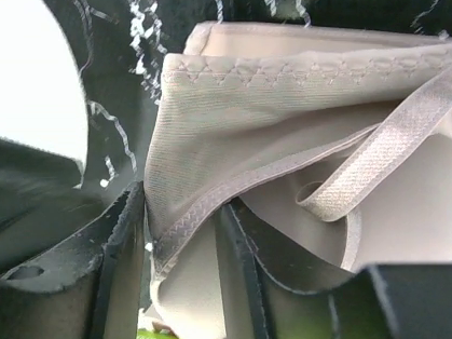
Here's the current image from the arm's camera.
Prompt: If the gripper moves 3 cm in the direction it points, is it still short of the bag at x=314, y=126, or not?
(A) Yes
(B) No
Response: B

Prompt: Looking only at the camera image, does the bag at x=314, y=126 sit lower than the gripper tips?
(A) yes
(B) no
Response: B

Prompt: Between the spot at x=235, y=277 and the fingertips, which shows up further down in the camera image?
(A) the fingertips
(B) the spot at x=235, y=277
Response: B

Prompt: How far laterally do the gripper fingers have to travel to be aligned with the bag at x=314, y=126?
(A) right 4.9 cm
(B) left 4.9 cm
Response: A

